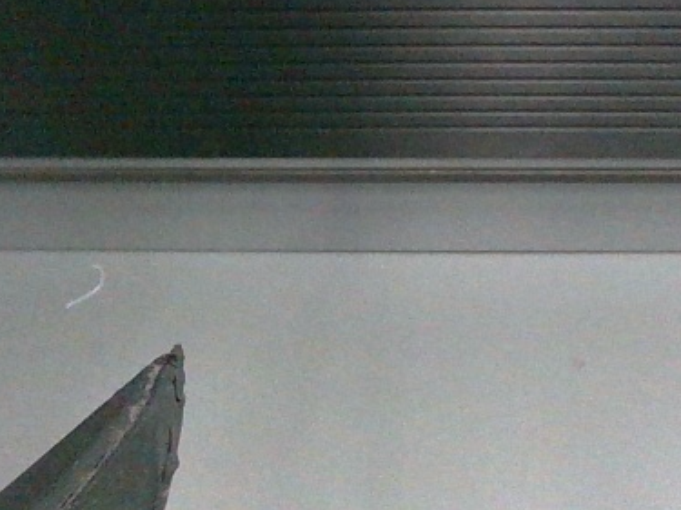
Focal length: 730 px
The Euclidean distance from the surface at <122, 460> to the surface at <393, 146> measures 35.6 inches.
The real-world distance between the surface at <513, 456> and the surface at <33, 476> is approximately 31.3 inches.
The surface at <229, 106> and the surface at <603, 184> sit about 20.6 inches from each other.
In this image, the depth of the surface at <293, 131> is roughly 37.9 inches.
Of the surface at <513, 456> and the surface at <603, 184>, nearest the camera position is the surface at <513, 456>.
